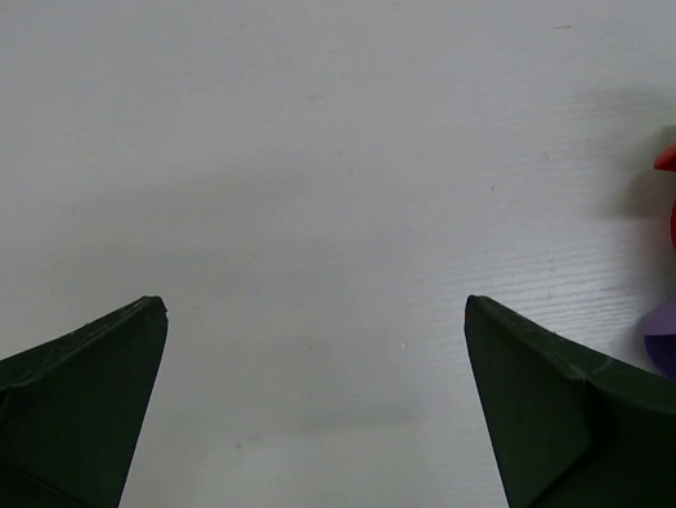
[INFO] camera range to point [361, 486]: 22cm.
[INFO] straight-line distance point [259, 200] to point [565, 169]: 16cm.
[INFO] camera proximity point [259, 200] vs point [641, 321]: Point [641, 321].
